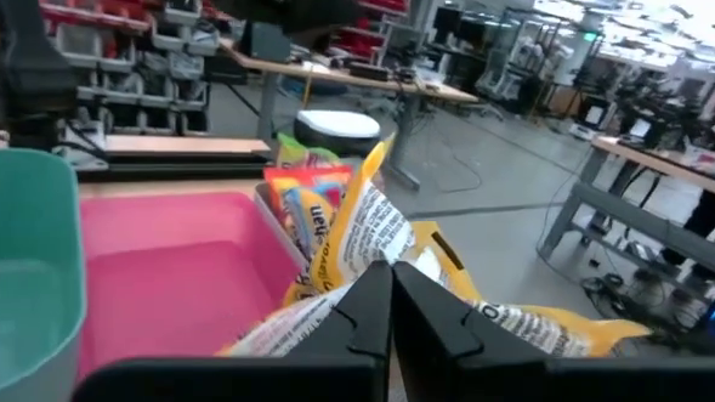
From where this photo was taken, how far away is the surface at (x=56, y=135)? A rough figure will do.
0.5 m

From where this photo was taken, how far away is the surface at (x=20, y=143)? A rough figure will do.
0.5 m

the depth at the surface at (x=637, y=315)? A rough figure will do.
2.2 m

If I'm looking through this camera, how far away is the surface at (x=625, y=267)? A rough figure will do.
2.8 m

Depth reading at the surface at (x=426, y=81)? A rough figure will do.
2.9 m

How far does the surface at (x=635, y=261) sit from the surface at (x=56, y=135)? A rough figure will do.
2.8 m

